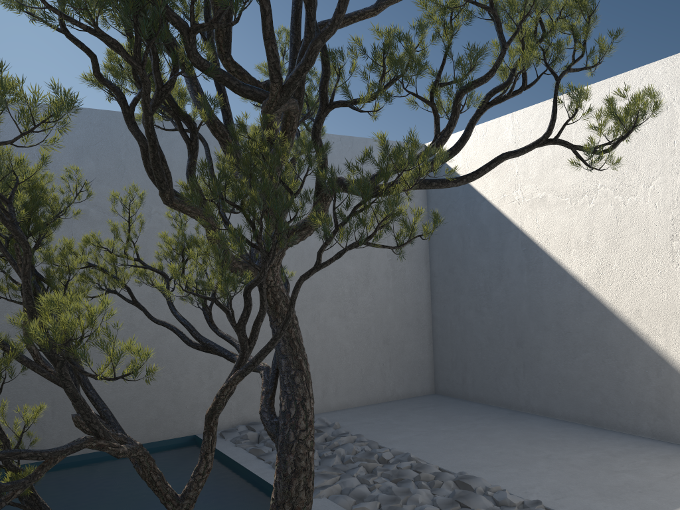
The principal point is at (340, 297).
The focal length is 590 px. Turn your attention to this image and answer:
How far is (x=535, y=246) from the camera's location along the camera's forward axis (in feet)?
17.1

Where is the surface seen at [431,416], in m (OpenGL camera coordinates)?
(0.85, -1.10, -5.44)

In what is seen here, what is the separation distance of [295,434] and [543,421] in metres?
3.41

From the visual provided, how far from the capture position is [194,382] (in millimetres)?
5133

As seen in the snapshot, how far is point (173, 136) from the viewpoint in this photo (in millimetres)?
5044

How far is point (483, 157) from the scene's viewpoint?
5.71m

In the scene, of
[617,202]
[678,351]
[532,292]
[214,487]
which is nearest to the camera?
[214,487]

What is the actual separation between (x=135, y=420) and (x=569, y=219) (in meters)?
3.98

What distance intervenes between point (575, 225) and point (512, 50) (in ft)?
10.8

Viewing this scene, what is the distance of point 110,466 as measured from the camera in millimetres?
4464

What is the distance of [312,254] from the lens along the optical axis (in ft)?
18.8

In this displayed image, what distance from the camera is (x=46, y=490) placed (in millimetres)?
3979

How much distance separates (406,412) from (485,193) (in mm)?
2252

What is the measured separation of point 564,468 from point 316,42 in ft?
10.9

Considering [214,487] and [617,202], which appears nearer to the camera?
[214,487]

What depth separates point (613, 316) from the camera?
4.61 meters

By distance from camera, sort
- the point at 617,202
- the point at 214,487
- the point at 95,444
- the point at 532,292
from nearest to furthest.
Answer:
the point at 95,444 → the point at 214,487 → the point at 617,202 → the point at 532,292

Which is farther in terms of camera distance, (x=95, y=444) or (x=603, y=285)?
(x=603, y=285)

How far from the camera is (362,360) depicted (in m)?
6.02

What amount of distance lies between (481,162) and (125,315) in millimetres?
3587

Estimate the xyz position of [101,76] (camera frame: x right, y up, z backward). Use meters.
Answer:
(-0.74, 0.69, -1.82)

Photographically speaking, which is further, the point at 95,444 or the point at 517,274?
the point at 517,274

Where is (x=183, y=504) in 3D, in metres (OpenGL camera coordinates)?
(-0.56, -0.74, -2.09)
